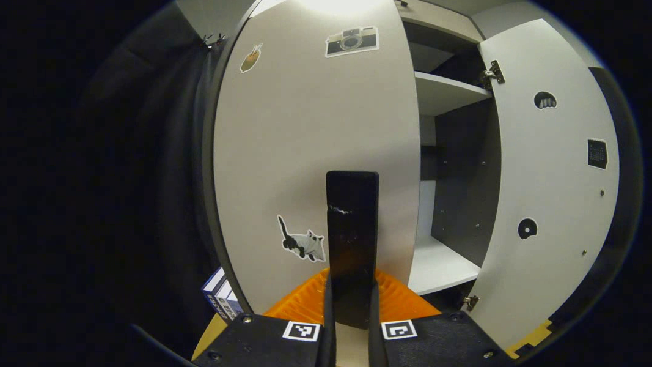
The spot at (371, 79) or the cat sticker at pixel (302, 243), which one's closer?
the spot at (371, 79)
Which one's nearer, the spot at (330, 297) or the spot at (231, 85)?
the spot at (330, 297)
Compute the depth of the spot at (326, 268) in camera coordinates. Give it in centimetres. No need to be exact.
14 centimeters
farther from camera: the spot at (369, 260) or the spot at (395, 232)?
the spot at (395, 232)
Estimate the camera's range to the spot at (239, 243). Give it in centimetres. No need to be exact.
15 centimeters
